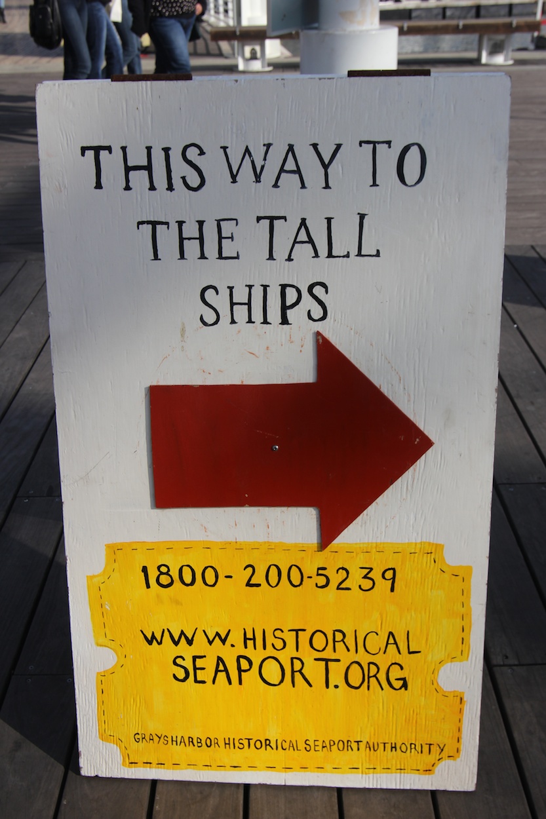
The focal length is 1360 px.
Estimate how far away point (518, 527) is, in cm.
255.0
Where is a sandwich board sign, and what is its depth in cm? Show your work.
Position in the image: (278, 418)
Edge pixels: (269, 78), (284, 781)
Span in pixels = sqrt((284 - 269)^2 + (781 - 78)^2) = 703 px
Actual span: about 93.0 cm
Depth = focal length * actual span / span in pixels = 1360 * 93.0 / 703 = 179.9 cm
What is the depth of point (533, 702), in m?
2.112
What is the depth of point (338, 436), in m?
1.799
